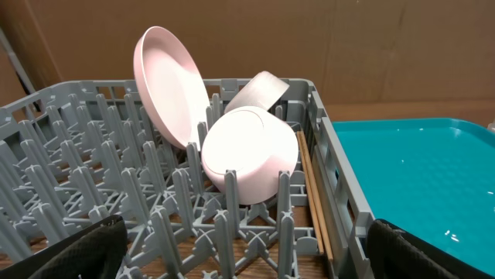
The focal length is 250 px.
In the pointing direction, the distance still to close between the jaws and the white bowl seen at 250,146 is 16.4 centimeters.
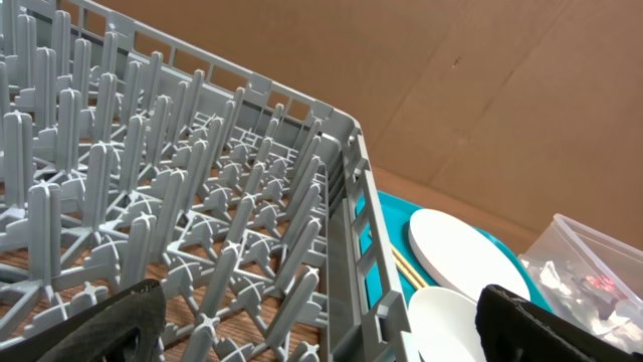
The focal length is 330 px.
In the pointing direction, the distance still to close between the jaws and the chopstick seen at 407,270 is 23.4 centimeters.
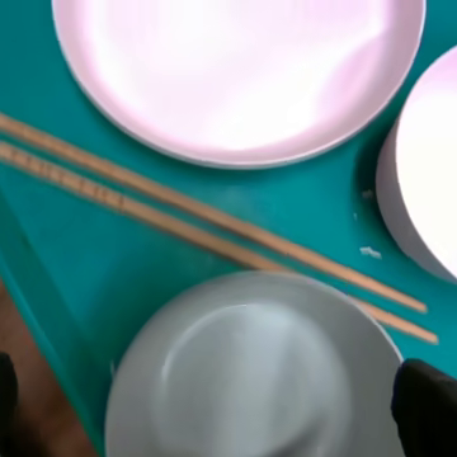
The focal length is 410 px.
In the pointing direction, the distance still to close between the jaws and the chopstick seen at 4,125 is 14.1 centimeters.
